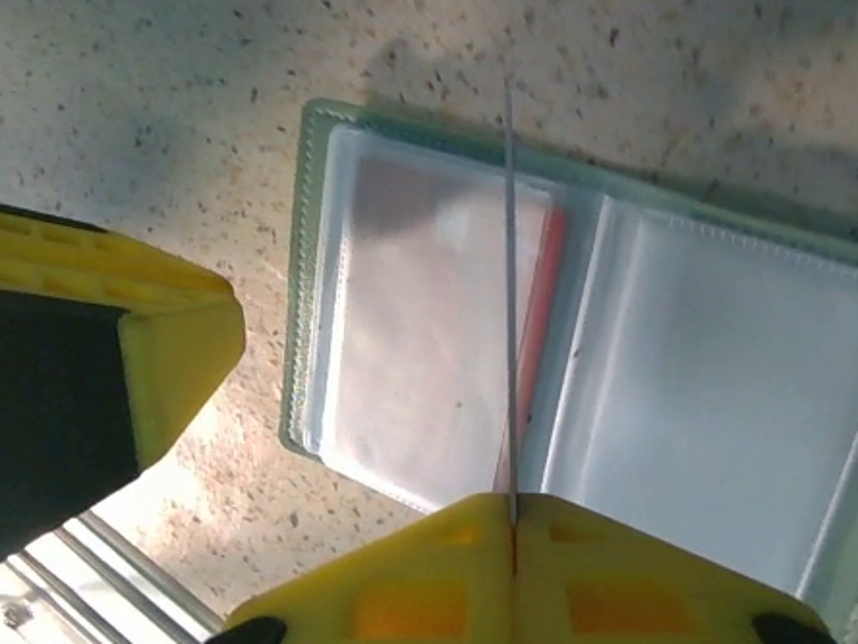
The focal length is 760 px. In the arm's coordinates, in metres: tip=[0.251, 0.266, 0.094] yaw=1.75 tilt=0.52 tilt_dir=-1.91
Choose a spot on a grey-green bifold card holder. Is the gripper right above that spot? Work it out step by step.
Grey-green bifold card holder: pixel (744, 385)
Where the gripper would land: (676, 347)
Error right in the picture: about 0.014 m
Error up in the picture: about -0.007 m
Picture right, in the arm's axes = (cos(yaw), sin(yaw)) = (cos(1.75), sin(1.75)) = (-0.178, 0.984)
Picture up, in the arm's axes = (-sin(yaw), cos(yaw)) = (-0.984, -0.178)
Move = error right * picture right + error up * picture up = 0.014 * (-0.178, 0.984) + (-0.007) * (-0.984, -0.178) = (0.004, 0.015) m
Target = tip + move = (0.251, 0.266) + (0.004, 0.015) = (0.255, 0.281) m
Length of the move = sqrt(0.004^2 + 0.015^2) = 0.016 m
Lined up (within 0.02 m)? 0.016 < 0.02, so yes
